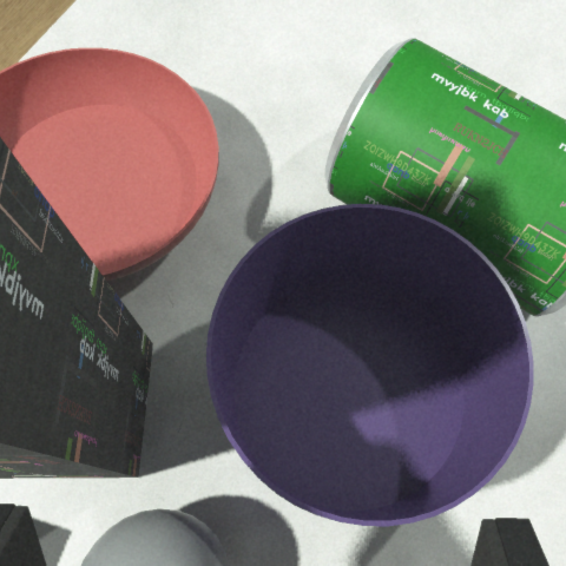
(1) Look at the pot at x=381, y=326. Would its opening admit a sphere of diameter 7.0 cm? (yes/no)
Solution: Yes
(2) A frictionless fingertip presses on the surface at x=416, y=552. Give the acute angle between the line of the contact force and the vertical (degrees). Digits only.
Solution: 0
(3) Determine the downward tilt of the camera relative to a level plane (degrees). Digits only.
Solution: 68
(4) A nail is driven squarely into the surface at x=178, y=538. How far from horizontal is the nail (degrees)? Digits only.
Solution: 40
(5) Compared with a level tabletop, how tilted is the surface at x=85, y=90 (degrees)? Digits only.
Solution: 54
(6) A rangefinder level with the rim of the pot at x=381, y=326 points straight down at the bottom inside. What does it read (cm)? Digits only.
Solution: 6.0
